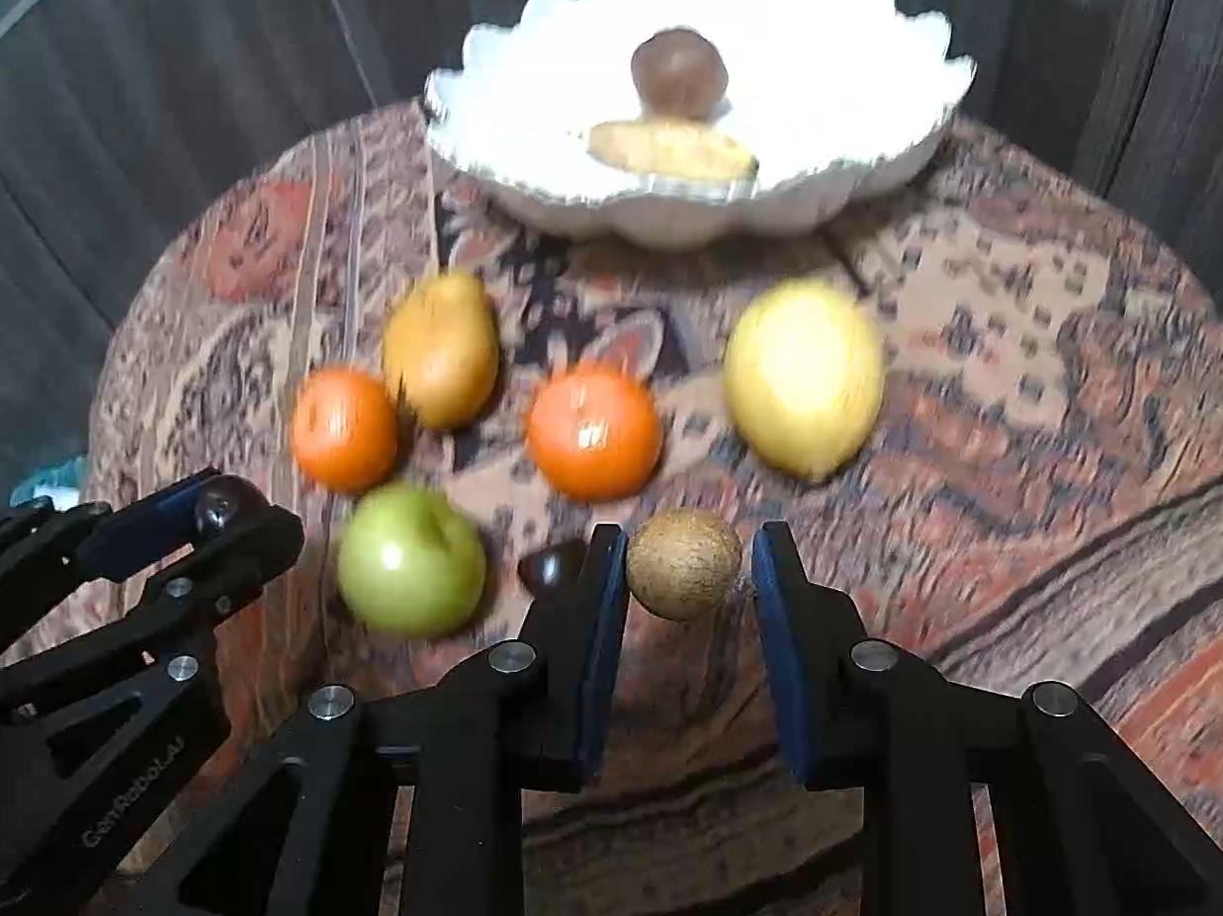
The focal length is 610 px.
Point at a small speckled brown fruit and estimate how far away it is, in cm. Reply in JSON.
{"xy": [683, 563], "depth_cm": 10.6}
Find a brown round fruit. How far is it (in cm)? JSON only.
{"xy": [678, 72], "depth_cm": 30.2}
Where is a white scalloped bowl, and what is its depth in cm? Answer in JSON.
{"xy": [839, 186], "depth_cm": 21.7}
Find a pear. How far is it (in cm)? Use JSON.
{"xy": [441, 349], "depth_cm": 21.5}
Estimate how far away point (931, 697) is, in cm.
6.4
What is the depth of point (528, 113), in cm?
33.2
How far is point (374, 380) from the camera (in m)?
0.211
